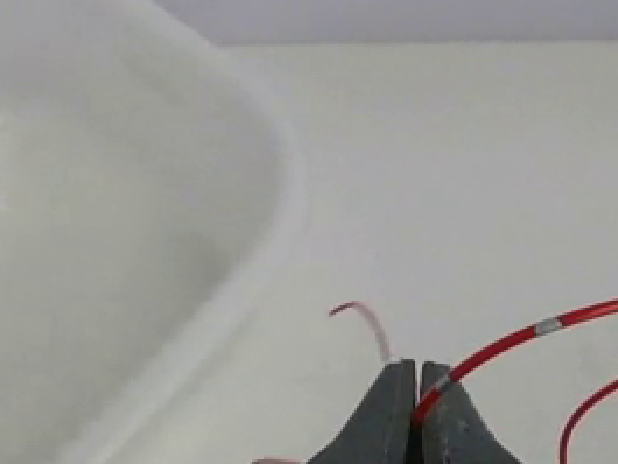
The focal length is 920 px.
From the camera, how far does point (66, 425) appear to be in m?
0.531

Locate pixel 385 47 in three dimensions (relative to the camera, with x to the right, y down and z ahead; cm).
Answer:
(5.5, -13.5, 67.2)

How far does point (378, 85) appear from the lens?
0.655 meters

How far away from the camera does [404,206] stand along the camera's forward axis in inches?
24.05

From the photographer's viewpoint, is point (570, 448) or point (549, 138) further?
point (549, 138)

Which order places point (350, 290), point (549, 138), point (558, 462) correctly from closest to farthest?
point (558, 462) → point (350, 290) → point (549, 138)

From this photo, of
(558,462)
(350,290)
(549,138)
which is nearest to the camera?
(558,462)

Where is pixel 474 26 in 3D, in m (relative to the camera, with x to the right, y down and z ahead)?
(0.121, -0.152, 0.669)

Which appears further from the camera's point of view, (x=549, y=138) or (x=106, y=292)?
(x=549, y=138)

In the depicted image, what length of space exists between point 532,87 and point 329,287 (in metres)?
0.224

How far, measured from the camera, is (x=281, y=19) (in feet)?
2.153

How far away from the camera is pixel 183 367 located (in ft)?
1.323

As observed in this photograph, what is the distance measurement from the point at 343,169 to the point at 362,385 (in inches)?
6.06

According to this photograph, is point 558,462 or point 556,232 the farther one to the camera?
point 556,232

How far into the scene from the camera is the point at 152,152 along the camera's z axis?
59.8 centimetres

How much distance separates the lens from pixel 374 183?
61.8 centimetres

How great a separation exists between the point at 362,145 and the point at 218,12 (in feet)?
0.447

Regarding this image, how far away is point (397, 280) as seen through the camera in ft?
1.920

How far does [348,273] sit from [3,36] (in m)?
0.254

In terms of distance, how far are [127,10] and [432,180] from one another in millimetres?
225

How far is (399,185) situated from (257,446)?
0.201m

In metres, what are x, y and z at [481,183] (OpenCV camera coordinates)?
(0.117, -0.034, 0.622)

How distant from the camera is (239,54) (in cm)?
66.3
